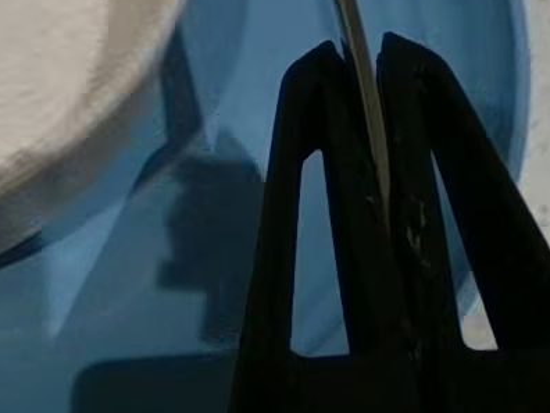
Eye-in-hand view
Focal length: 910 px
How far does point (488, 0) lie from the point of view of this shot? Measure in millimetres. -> It's roughly 182mm from the lens.
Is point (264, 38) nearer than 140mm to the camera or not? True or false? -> false
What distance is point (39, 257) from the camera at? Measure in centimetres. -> About 16.7cm.
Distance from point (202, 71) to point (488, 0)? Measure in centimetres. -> About 6.1cm, straight-line.
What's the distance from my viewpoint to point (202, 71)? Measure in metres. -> About 0.185m from the camera.
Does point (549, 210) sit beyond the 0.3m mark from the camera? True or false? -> false
